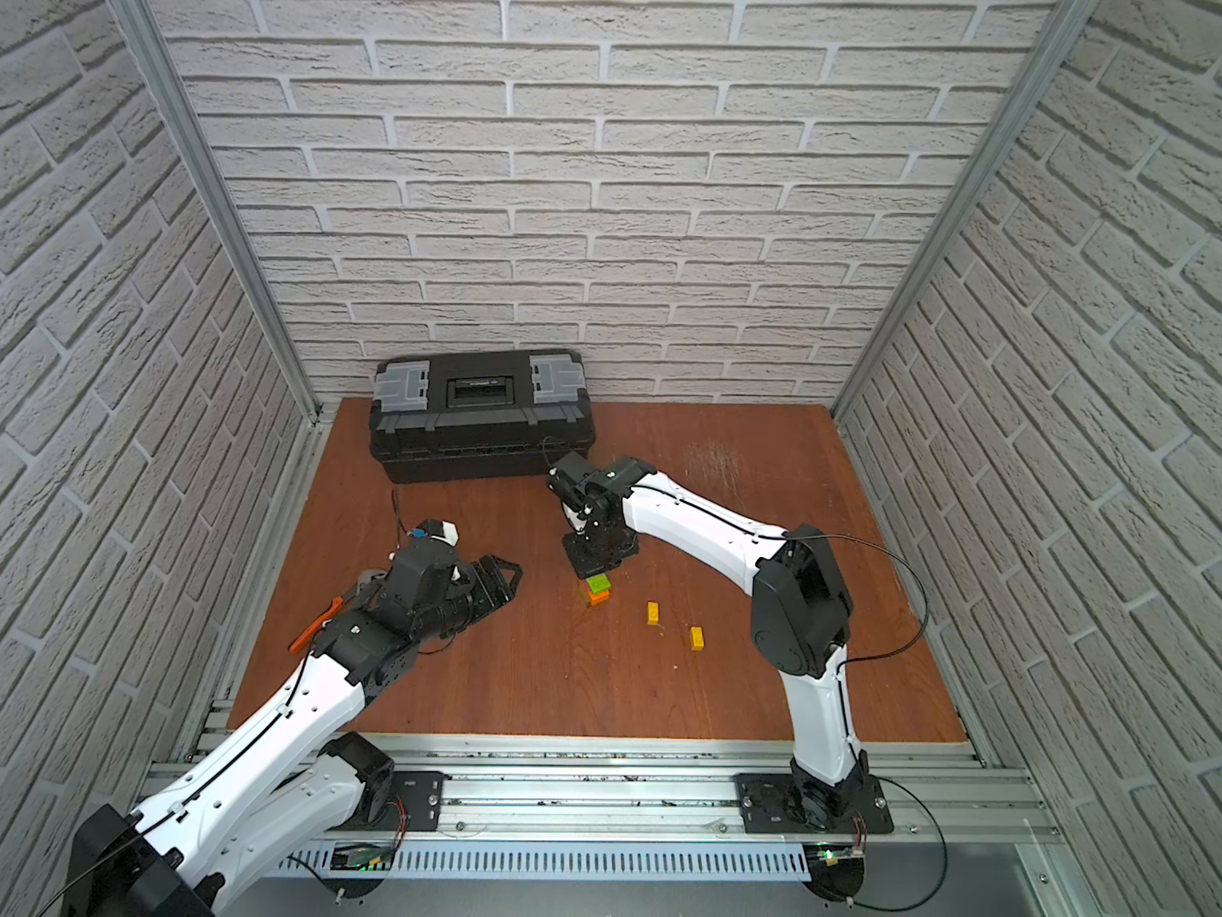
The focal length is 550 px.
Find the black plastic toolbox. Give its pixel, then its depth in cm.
(505, 412), 98.3 cm
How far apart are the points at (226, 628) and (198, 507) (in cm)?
23.4
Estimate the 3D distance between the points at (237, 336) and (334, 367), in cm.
22.9
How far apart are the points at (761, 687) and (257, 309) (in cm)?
109.7
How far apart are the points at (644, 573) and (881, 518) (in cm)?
52.9
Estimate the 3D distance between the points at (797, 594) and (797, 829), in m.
0.435
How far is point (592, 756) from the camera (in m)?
0.822
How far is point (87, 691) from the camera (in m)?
0.664
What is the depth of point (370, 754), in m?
0.677
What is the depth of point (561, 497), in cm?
76.5
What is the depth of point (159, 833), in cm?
40.7
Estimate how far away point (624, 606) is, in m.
0.942
